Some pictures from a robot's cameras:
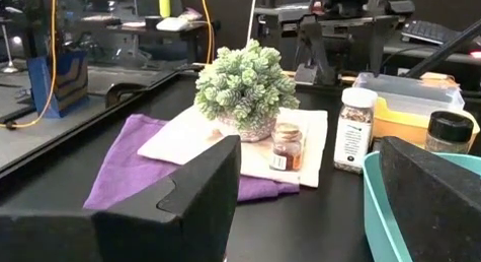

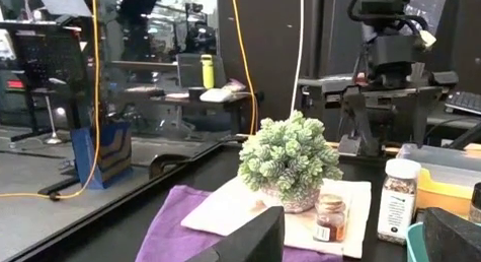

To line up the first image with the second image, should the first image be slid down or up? down
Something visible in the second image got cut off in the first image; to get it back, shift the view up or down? up
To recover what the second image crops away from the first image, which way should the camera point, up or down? down
